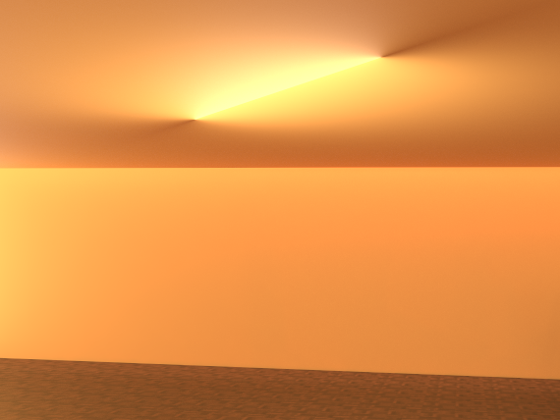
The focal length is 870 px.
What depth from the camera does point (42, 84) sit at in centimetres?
387

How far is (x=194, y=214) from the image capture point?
307 inches

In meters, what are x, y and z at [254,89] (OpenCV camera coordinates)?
(-0.11, -0.53, 3.87)

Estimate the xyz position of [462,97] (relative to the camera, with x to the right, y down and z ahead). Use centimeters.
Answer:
(82, -51, 394)

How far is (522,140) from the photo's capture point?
5308 mm

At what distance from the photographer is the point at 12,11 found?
271 centimetres

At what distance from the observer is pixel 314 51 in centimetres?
313

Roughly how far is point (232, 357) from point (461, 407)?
2.57 m

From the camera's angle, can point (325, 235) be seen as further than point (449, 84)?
Yes

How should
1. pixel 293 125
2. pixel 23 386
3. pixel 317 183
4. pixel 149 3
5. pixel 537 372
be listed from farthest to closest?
1. pixel 317 183
2. pixel 537 372
3. pixel 23 386
4. pixel 293 125
5. pixel 149 3

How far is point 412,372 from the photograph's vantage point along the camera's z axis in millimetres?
7309

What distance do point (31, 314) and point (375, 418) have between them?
4029 mm

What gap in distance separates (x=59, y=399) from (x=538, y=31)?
4223 mm

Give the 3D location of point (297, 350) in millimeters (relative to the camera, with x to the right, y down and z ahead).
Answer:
(150, 1227, 7524)

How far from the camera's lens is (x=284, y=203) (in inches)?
300

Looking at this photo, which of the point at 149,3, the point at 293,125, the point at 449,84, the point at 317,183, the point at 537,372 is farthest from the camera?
the point at 317,183

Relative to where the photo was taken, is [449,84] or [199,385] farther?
[199,385]

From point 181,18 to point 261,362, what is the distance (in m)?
5.22

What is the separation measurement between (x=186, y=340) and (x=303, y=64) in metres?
4.81

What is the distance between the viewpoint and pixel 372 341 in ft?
24.3

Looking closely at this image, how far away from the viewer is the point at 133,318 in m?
7.85

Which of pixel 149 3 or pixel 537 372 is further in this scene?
pixel 537 372

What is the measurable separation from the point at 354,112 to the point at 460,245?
3.20 m
